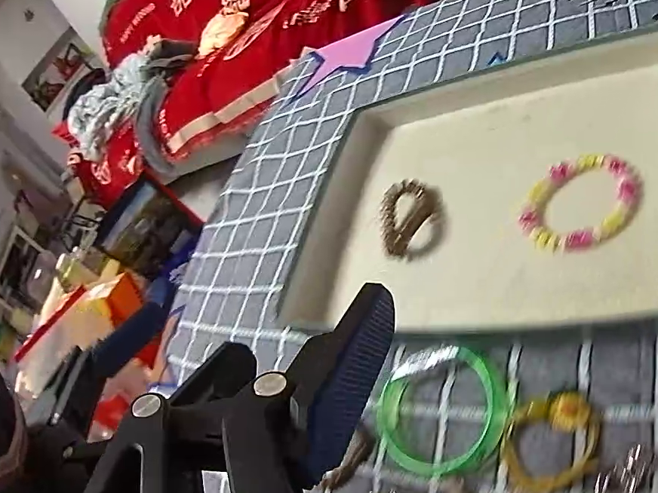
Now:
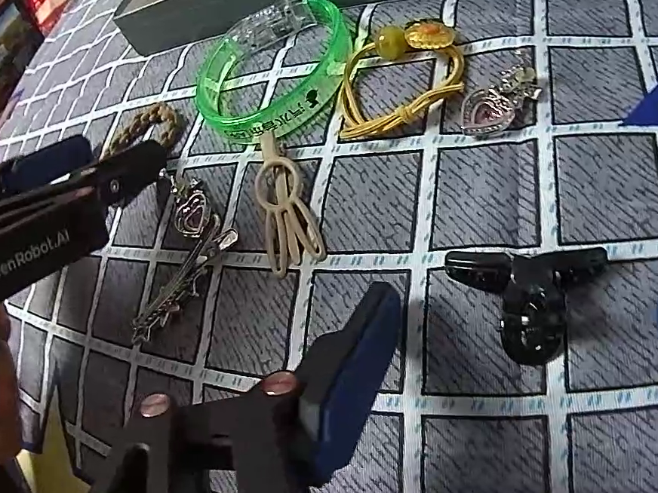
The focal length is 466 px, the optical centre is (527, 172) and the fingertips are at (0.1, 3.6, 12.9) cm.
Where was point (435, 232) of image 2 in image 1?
out of view
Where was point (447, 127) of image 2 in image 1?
[587, 485]
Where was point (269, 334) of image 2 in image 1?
out of view
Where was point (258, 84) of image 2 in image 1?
[430, 419]
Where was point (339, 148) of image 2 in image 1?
[507, 492]
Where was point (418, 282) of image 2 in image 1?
out of view
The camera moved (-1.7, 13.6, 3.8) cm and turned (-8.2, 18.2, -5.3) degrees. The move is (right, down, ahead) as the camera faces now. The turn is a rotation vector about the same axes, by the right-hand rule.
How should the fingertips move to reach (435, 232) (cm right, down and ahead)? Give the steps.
Same point in image 1: out of view, so can't triangulate
Depth by eye ≈ 13.9 cm
Right of the camera = (x − centre x) × depth ÷ focal length = (435 − 527) × 13.9 ÷ 466 = -2.7 cm
Down from the camera = (y − centre y) × depth ÷ focal length = (232 − 172) × 13.9 ÷ 466 = 1.8 cm
From the fingertips = (right, down, depth) − fingertips = (-2.7, 1.8, 13.9) − (0.1, 3.6, 12.9) = (-2.8, -1.8, 1.0) cm
Between the fingers? maybe
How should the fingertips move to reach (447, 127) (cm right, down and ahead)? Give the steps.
Same point in image 1: (587, 485)
Lens distortion: too large to triangulate
Depth by eye ≈ 15.9 cm
Right of the camera = (x − centre x) × depth ÷ focal length = (447 − 527) × 15.9 ÷ 466 = -2.7 cm
Down from the camera = (y − centre y) × depth ÷ focal length = (127 − 172) × 15.9 ÷ 466 = -1.5 cm
From the fingertips = (right, down, depth) − fingertips = (-2.7, -1.5, 15.9) − (0.1, 3.6, 12.9) = (-2.8, -5.1, 3.0) cm
Between the fingers? no
